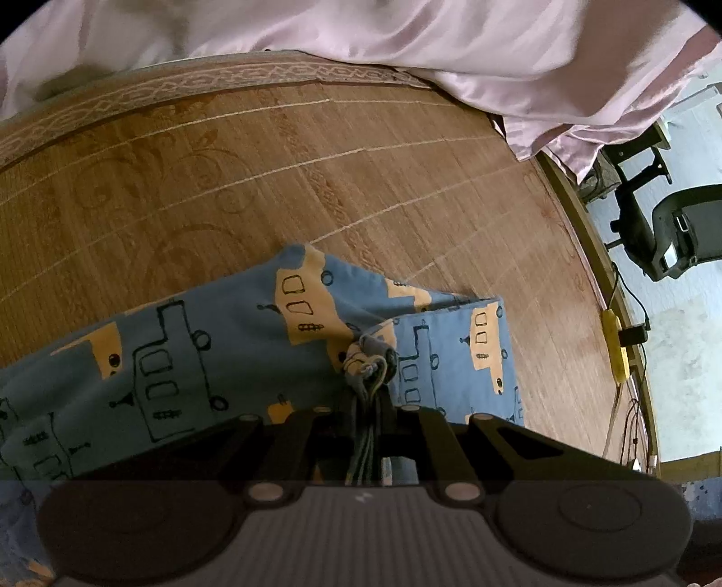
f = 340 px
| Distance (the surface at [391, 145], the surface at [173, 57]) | 23 cm. |
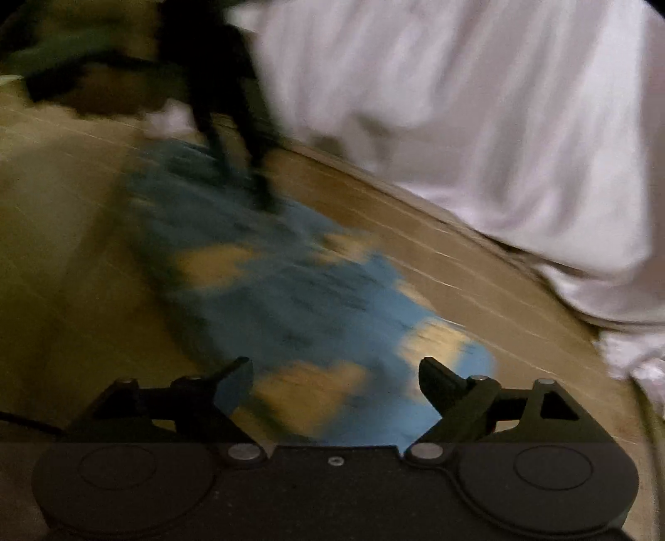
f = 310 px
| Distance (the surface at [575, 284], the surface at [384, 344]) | 43 cm. |
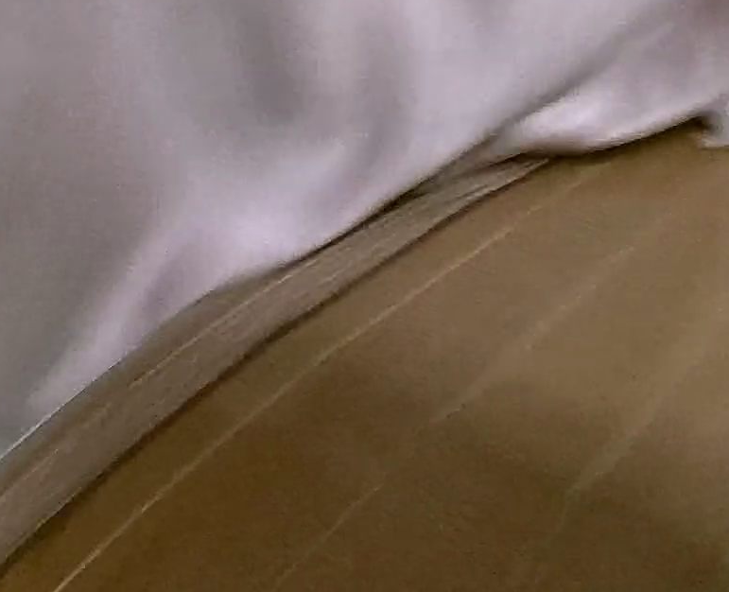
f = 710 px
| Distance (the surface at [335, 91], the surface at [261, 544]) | 22 cm. |
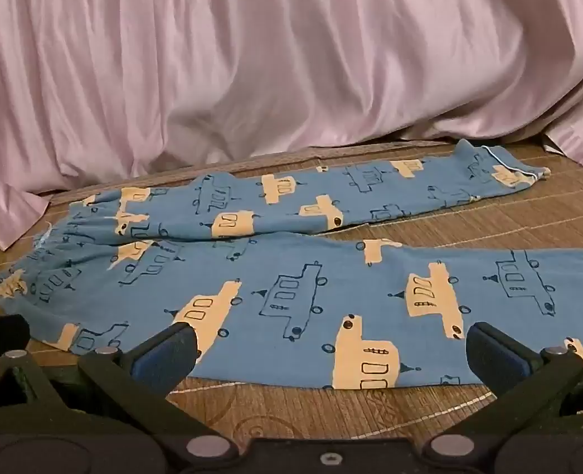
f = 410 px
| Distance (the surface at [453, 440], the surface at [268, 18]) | 57 cm. |
